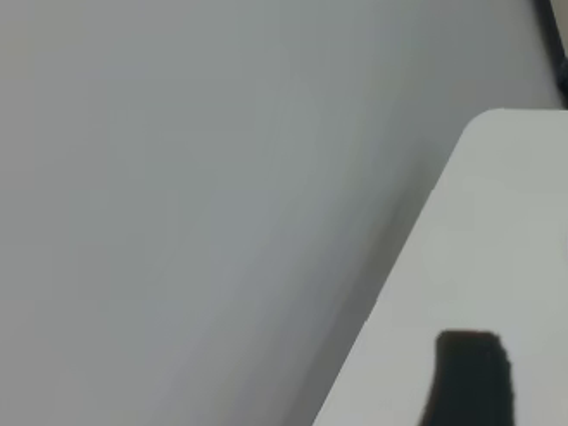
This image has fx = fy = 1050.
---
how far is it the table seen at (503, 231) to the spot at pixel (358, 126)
about 20.6 cm

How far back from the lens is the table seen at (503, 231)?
about 87.4 cm

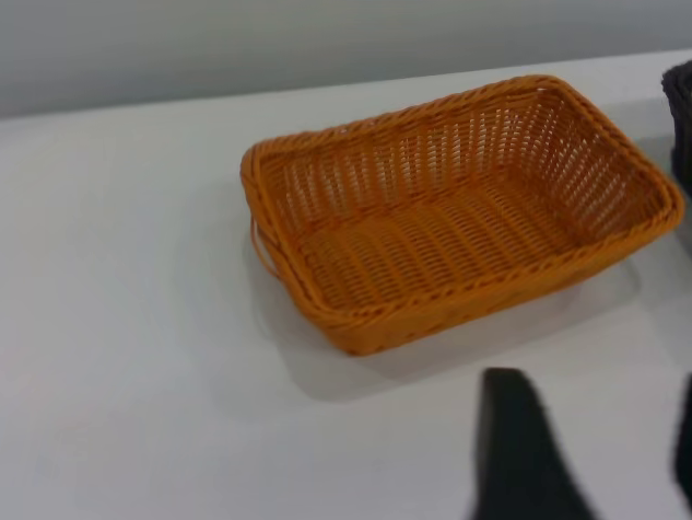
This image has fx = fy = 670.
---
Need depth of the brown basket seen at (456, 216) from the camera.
about 60.2 cm

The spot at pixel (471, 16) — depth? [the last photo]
about 75.6 cm

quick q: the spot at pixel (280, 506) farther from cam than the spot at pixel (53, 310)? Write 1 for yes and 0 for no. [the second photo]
0

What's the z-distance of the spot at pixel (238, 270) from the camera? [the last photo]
about 57.7 cm

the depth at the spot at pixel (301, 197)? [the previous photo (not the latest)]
about 93.6 cm

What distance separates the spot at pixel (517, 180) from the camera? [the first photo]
about 90.1 cm

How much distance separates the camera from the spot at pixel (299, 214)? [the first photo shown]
about 93.4 cm

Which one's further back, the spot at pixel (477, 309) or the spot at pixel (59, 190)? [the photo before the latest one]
the spot at pixel (477, 309)

